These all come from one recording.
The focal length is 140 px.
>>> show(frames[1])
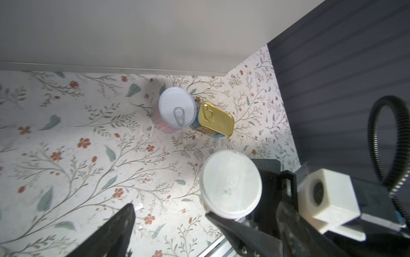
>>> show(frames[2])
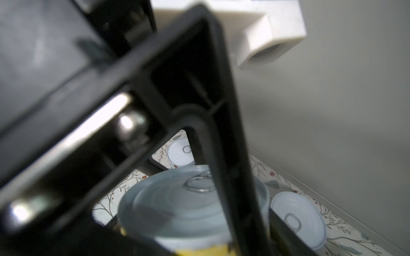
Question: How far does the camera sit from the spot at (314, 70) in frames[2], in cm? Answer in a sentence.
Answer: The estimated depth of the spot at (314, 70) in frames[2] from the camera is 19.8 cm.

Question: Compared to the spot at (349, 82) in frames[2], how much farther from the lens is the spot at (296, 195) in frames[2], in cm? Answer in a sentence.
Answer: From the camera, the spot at (296, 195) in frames[2] is more distant than the spot at (349, 82) in frames[2] by 6.6 cm.

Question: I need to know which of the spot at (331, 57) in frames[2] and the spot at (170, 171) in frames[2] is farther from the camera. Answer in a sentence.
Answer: For the spot at (331, 57) in frames[2] versus the spot at (170, 171) in frames[2], the deeper object is the spot at (331, 57) in frames[2].

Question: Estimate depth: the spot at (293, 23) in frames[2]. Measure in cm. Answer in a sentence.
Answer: The spot at (293, 23) in frames[2] is at a depth of 7.5 cm.

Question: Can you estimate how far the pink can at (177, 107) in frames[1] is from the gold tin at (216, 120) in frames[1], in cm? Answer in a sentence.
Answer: Between the gold tin at (216, 120) in frames[1] and the pink can at (177, 107) in frames[1], the distance is 10.2 cm.

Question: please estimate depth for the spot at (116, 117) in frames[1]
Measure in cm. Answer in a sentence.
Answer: Measured from the camera, the spot at (116, 117) in frames[1] is 26.7 cm away.

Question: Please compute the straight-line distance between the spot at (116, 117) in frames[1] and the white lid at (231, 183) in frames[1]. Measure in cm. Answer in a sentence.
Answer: The actual distance between the spot at (116, 117) in frames[1] and the white lid at (231, 183) in frames[1] is close to 23.6 cm.

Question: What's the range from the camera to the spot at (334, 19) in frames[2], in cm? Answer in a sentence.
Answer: The spot at (334, 19) in frames[2] lies at roughly 16.3 cm from the camera.

